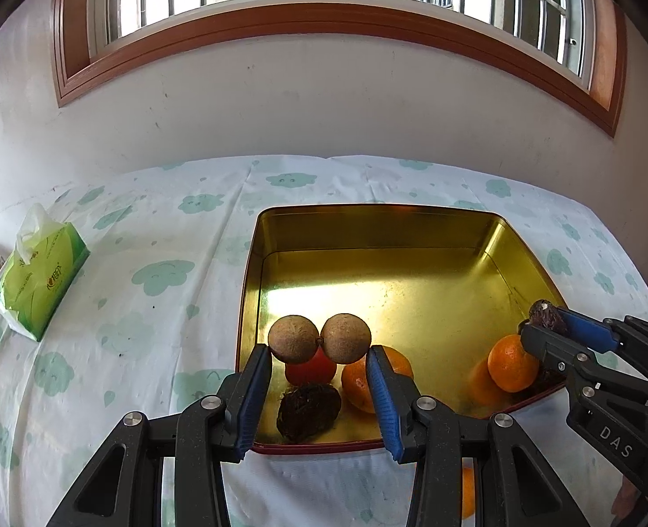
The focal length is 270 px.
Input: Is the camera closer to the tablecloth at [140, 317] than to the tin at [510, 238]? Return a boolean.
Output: True
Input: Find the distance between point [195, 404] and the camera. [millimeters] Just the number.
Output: 69
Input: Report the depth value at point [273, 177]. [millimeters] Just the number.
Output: 362
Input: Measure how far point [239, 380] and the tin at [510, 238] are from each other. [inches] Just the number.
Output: 10.2
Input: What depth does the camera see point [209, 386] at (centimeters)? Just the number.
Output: 15.5
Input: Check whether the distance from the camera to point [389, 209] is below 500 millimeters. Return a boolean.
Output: True
